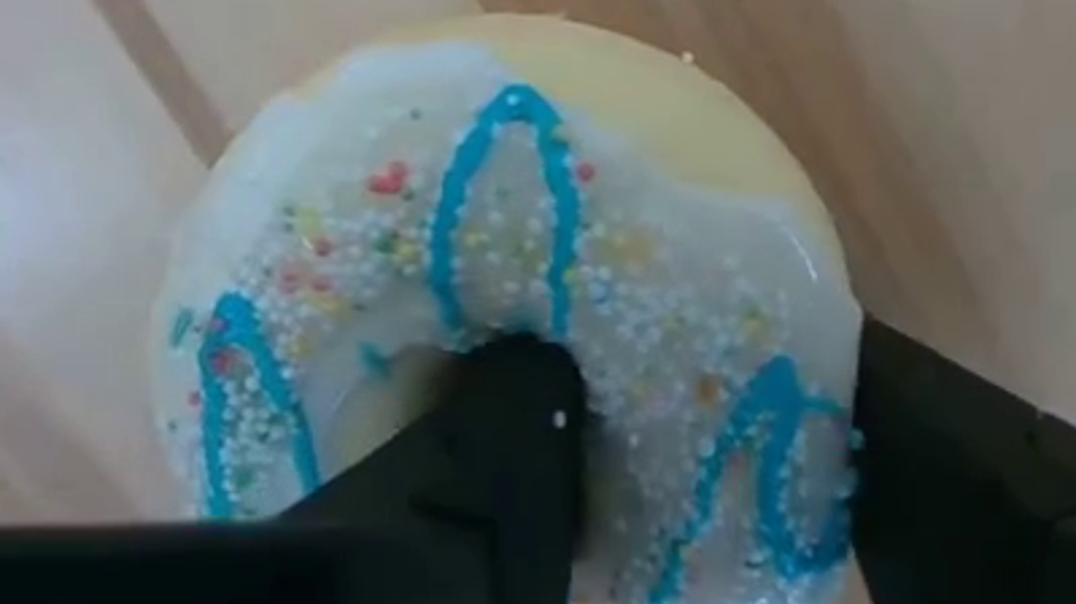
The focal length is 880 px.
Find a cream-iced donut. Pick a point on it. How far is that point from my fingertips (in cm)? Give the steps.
Where the fingertips would meet: pixel (693, 339), depth: about 10.9 cm
Cream-iced donut: pixel (521, 276), depth: about 8.0 cm
Ahead = object depth - fingertip depth = 8.0 - 10.9 = -2.9 cm
Right of the fingertips: about -1.9 cm
Down from the fingertips: about -1.1 cm
Total distance = sqrt(ahead^2 + right^2 + down^2) = sqrt((-2.9)^2 + (-1.9)^2 + (-1.1)^2) = 3.6 cm
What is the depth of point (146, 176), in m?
0.113
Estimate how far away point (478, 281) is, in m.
0.081
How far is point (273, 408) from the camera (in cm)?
8.5
